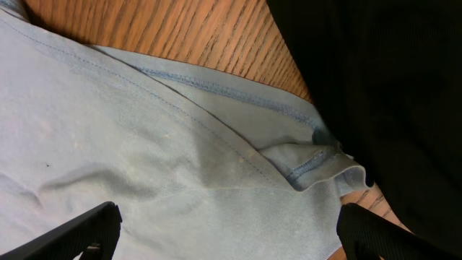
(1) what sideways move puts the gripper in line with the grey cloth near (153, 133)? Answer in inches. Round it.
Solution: left by 2
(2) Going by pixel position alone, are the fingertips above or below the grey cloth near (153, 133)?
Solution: below
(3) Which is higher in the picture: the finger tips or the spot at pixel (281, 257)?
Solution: the finger tips
